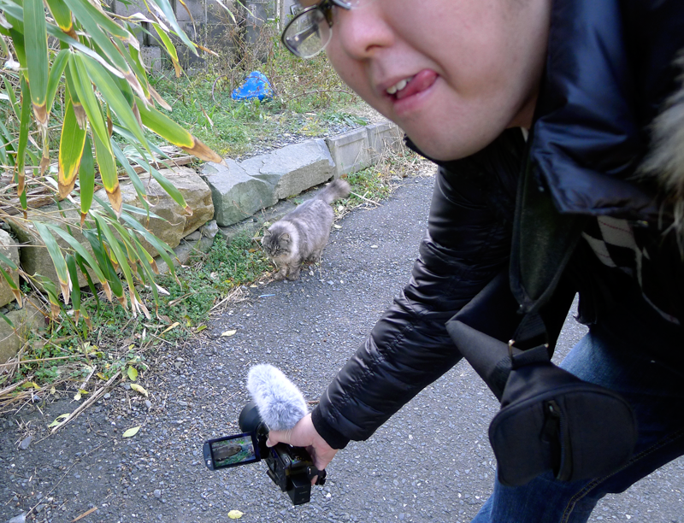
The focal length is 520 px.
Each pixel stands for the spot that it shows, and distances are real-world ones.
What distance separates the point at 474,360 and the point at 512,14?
0.65m

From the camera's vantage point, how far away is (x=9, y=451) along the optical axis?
2.42 metres

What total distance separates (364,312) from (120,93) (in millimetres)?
2352

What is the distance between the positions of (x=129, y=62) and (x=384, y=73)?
139 cm

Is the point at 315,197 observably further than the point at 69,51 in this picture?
Yes

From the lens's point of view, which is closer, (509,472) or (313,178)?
(509,472)

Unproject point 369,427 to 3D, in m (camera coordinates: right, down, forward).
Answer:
(0.08, 0.49, 1.56)

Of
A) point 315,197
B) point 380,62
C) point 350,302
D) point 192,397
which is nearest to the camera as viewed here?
point 380,62

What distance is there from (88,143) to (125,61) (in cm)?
46

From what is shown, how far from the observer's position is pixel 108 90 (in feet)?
5.11

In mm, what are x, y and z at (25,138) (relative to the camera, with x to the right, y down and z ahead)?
(-1014, -393, 1679)

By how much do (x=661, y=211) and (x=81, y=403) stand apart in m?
2.76

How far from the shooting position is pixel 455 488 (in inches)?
93.7

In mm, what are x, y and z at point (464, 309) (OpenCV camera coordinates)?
(291, 115, 1244)

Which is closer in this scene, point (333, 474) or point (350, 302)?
point (333, 474)

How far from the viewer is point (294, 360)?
3127 mm

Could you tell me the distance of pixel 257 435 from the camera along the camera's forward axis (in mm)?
1684

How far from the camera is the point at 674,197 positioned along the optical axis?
68 cm

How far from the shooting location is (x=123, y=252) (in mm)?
2443

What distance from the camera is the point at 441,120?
0.91m

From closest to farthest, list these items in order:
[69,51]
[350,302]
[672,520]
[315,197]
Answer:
[69,51] < [672,520] < [350,302] < [315,197]

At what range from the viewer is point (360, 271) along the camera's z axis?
4109mm

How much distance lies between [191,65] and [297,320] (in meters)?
3.81
